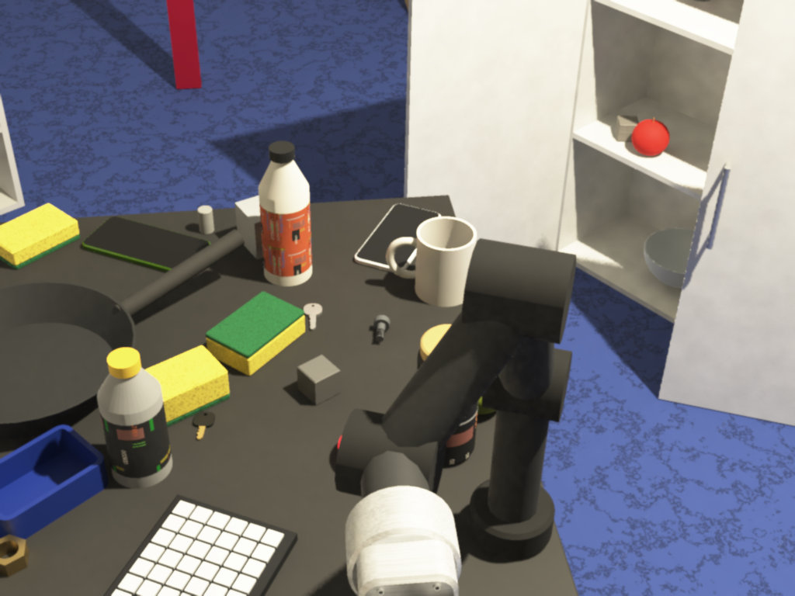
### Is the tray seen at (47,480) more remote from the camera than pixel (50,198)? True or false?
false

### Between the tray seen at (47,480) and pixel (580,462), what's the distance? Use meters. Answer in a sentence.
The estimated distance from pixel (580,462) to the tray seen at (47,480) is 1.16 m.

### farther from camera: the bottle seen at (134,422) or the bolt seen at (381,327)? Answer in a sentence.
Given the bottle seen at (134,422) and the bolt seen at (381,327), the farther one from the lens is the bolt.

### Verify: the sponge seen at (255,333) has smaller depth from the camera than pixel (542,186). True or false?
true

